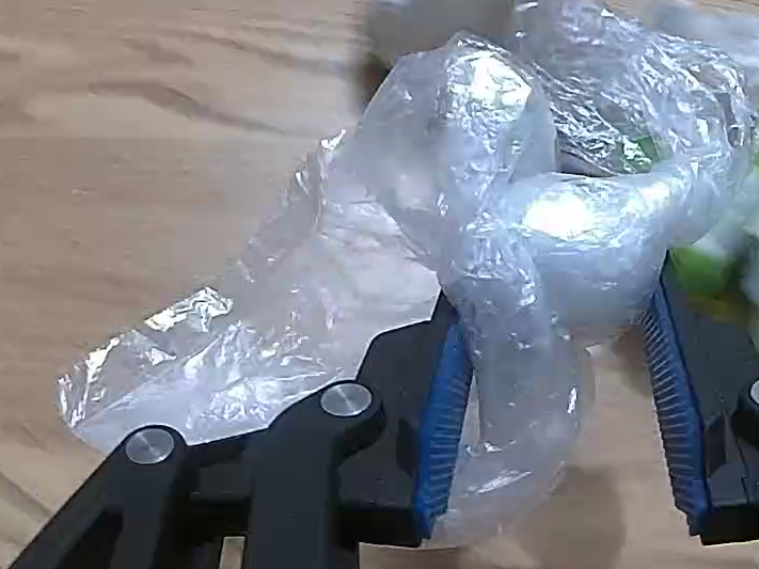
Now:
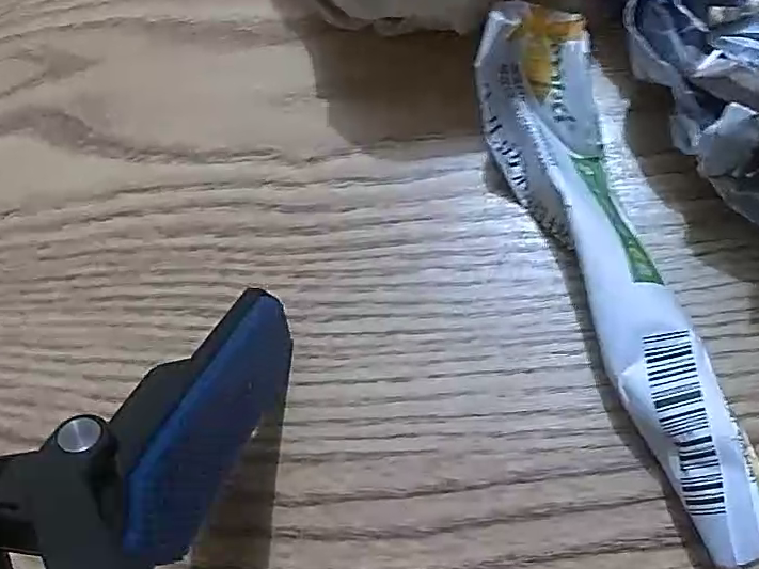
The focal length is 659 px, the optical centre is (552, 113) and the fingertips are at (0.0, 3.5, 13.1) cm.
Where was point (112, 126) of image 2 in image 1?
[223, 107]
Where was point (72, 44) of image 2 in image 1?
[169, 43]
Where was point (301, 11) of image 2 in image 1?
[346, 58]
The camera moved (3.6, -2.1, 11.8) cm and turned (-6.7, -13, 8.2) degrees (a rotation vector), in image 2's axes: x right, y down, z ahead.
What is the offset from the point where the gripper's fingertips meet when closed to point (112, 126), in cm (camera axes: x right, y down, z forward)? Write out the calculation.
Same point in image 1: (223, 107)
Lens distortion: too large to triangulate
Depth ≈ 14.3 cm
Right of the camera ≈ -11.4 cm
Down from the camera ≈ 0.3 cm
From the fingertips = (right, down, depth) − fingertips = (-11.4, 0.3, 14.3) − (0.0, 3.5, 13.1) = (-11.4, -3.2, 1.2) cm
Would closing now pinch that exact spot? no
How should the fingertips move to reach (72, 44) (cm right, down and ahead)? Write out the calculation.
Same point in image 1: (169, 43)
Lens distortion: too large to triangulate
Depth ≈ 16.0 cm
Right of the camera ≈ -14.6 cm
Down from the camera ≈ -2.1 cm
From the fingertips = (right, down, depth) − fingertips = (-14.6, -2.1, 16.0) − (0.0, 3.5, 13.1) = (-14.6, -5.6, 2.9) cm
Would closing now pinch that exact spot? no
